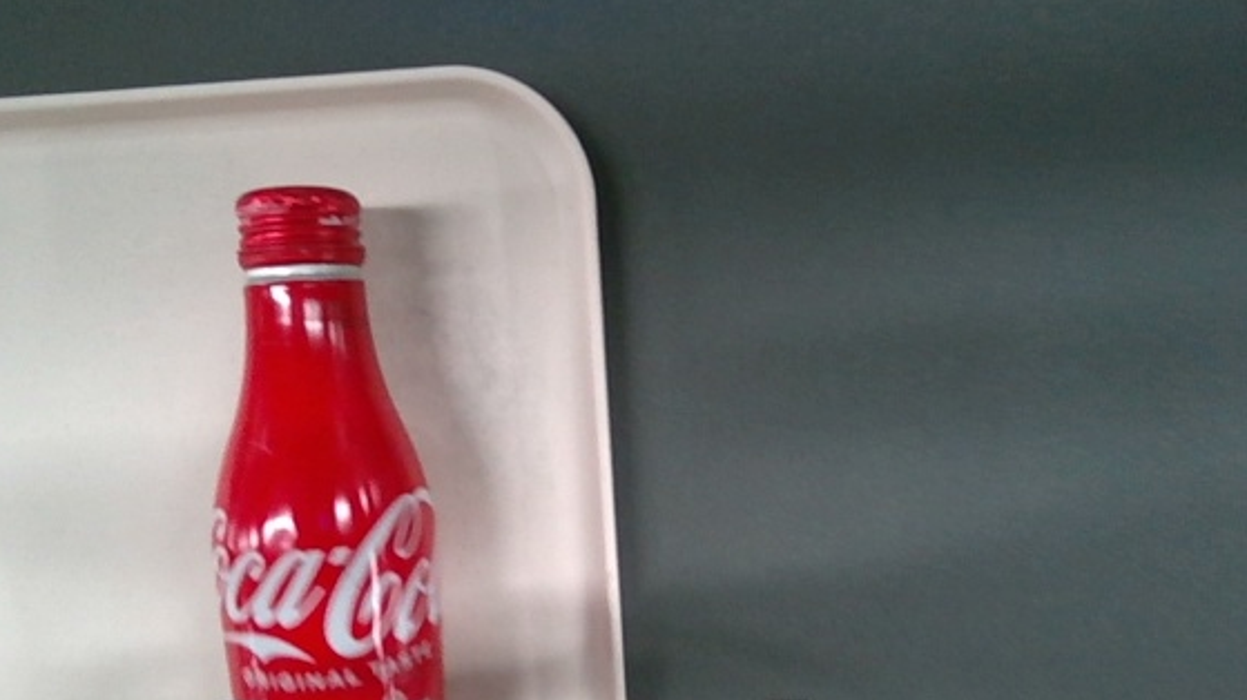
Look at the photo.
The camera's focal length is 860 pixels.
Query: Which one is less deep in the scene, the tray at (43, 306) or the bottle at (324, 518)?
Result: bottle
